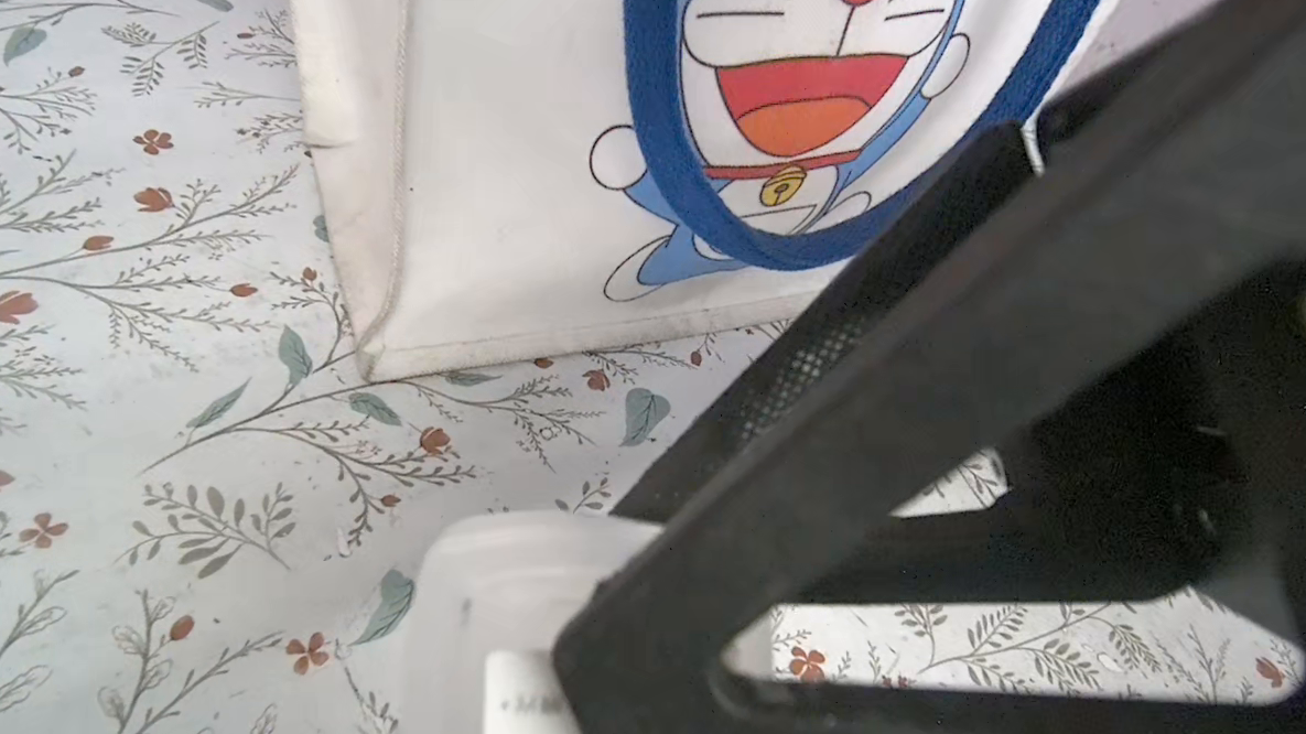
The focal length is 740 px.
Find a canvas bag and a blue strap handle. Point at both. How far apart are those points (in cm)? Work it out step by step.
Canvas bag: at (664, 17), depth ≈ 19.5 cm
Blue strap handle: at (707, 209), depth ≈ 24.4 cm
Difference across the image ≈ 3.8 cm
Depth difference = 24.4 − 19.5 = 4.9 cm
Distance = √(difference across the image² + depth difference²) = √(3.8² + 4.9²) = 6.2 cm
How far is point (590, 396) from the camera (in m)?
0.31
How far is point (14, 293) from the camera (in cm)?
27.9
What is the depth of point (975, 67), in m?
0.28
